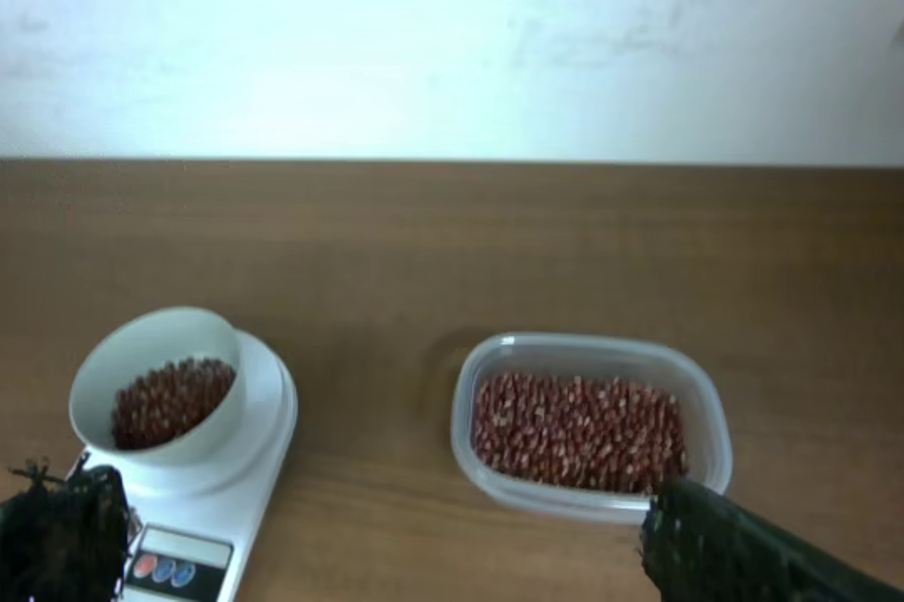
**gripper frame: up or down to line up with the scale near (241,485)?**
It's down in the gripper's frame.

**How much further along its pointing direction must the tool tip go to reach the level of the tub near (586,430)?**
Estimated 0.226m.

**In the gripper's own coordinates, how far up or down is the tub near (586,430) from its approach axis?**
Move the gripper 0.161m down.

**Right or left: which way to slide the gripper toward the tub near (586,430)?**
That's right.

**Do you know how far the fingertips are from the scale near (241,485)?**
The gap is 0.320m.

